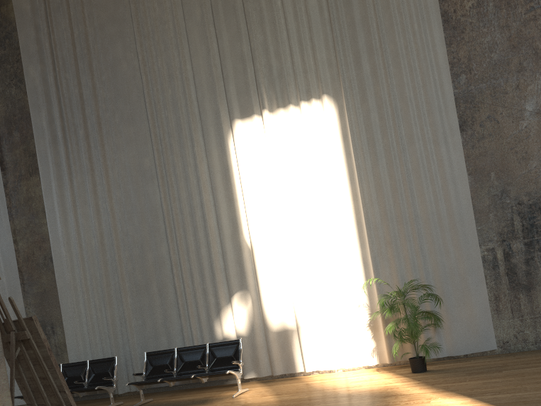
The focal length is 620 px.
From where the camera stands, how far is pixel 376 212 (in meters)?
9.85

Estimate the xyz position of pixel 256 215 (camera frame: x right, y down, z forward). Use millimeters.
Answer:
(-239, 215, 10581)

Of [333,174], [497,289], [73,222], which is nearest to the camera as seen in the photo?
[497,289]

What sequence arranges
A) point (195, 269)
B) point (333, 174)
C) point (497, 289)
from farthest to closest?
point (195, 269)
point (333, 174)
point (497, 289)

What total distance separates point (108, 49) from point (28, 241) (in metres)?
4.04

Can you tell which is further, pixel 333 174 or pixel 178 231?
pixel 178 231

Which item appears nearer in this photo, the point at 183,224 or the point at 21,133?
the point at 183,224

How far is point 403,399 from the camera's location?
6.94m

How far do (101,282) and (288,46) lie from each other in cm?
540

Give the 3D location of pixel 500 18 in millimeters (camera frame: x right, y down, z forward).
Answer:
(3365, -2658, 9610)

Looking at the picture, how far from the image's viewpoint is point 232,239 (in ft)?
35.1

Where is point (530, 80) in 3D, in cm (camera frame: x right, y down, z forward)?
(376, -174, 939)

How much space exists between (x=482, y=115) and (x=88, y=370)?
7.69 meters

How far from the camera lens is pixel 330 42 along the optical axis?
10365 millimetres

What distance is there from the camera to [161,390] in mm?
9815

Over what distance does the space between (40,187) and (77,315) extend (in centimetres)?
265

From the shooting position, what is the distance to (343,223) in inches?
394

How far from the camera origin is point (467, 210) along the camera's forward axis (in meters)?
9.39

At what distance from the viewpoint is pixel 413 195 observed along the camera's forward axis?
9.67 m

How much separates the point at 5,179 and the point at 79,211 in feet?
6.87

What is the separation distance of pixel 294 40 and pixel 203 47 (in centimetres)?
166

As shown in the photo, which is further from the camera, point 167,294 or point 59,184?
point 59,184

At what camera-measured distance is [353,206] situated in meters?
10.0
